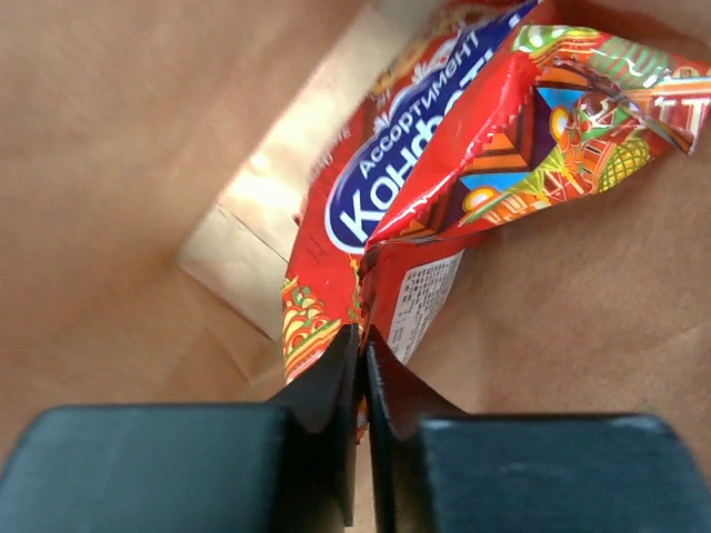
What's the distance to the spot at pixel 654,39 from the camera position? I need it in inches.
The spot at pixel 654,39 sits about 6.5 inches away.
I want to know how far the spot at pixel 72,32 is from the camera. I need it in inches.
6.0 inches or so.
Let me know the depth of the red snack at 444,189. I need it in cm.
14.8 centimeters, roughly.
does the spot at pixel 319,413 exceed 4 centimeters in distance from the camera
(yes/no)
Yes
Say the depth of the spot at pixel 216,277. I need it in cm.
Close to 36.0 centimeters.
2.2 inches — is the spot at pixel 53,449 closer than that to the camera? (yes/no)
Yes
